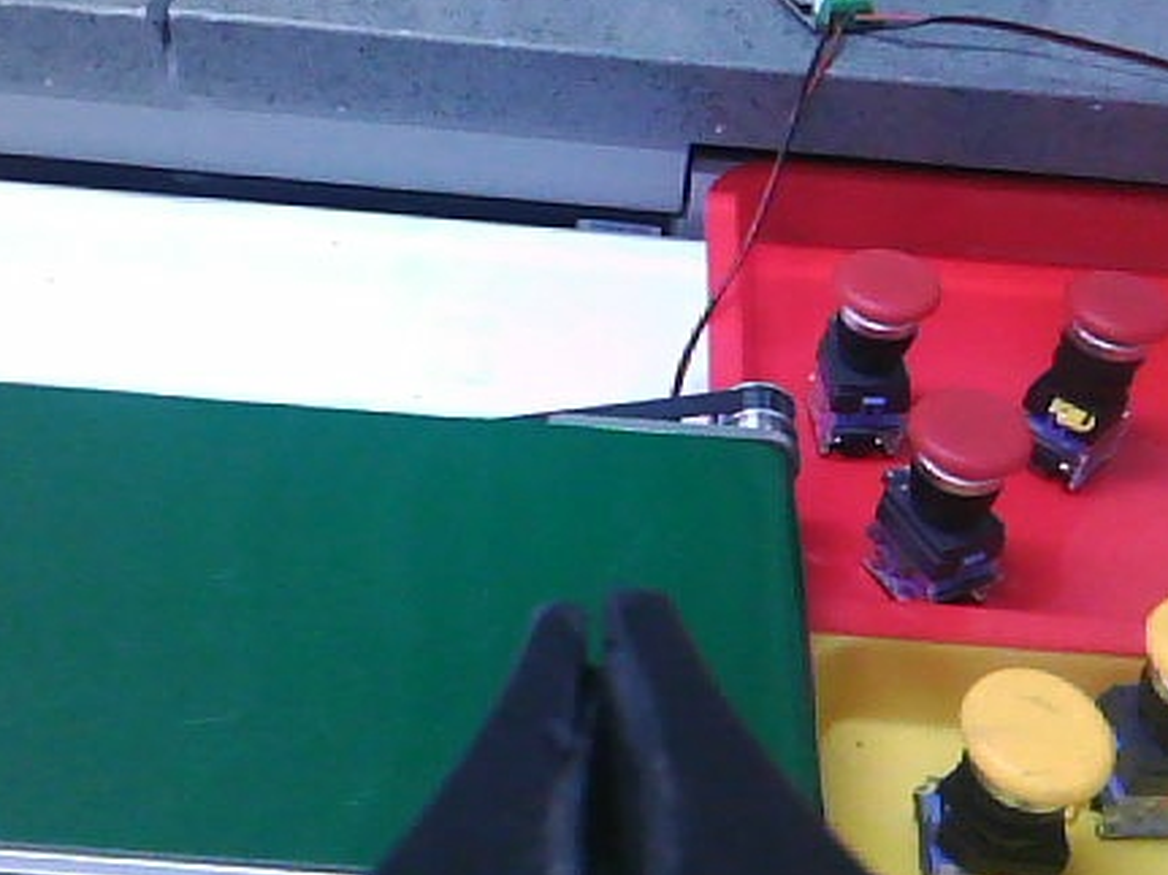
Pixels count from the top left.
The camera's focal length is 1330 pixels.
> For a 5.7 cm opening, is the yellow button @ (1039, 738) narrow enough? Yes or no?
yes
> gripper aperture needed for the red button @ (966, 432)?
roughly 3.5 cm
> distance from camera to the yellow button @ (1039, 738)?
roughly 33.3 cm
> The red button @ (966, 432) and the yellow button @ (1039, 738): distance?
roughly 10.4 cm
